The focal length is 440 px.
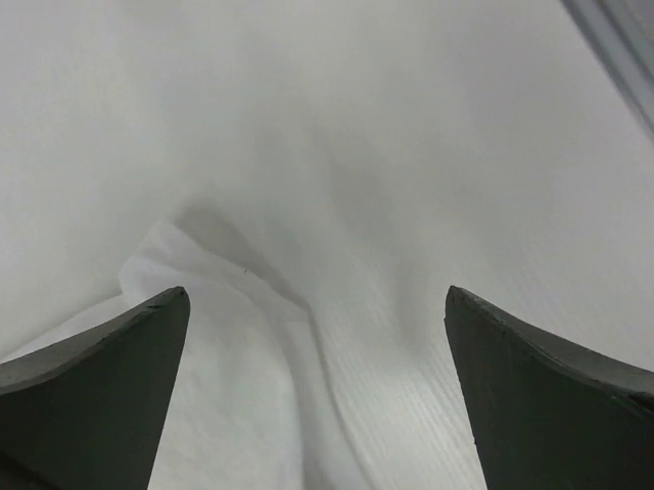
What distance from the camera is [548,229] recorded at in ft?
0.733

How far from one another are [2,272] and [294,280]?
0.514ft

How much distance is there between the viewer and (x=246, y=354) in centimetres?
22.4

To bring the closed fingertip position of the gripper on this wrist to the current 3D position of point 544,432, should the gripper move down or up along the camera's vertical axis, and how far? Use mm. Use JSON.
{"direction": "down", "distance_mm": 18}

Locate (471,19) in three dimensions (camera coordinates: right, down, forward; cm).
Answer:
(7.6, -11.8, 23.2)

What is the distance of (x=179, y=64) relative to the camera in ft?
0.770

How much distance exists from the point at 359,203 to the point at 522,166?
85mm

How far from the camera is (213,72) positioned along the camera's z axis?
0.768ft

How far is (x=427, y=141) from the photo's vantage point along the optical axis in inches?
8.97

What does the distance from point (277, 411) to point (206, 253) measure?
89 millimetres

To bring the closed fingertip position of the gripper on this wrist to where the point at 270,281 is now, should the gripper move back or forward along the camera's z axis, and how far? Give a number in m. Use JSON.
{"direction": "forward", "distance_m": 0.077}

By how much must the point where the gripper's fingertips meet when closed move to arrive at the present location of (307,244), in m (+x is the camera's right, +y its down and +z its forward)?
(-0.007, -0.018, 0.078)

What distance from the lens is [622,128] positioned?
0.226 meters

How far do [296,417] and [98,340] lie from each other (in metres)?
0.148

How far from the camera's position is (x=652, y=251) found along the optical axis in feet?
0.726

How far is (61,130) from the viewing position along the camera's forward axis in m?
0.234

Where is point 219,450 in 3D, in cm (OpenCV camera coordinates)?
(-5.5, 10.5, 22.2)

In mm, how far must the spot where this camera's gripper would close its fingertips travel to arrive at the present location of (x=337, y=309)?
77

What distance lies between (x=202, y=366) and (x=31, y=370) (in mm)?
153

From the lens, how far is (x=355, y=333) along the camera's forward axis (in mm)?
223

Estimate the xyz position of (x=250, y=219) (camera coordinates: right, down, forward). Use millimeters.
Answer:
(-40, -13, 229)

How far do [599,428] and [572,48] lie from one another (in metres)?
0.224
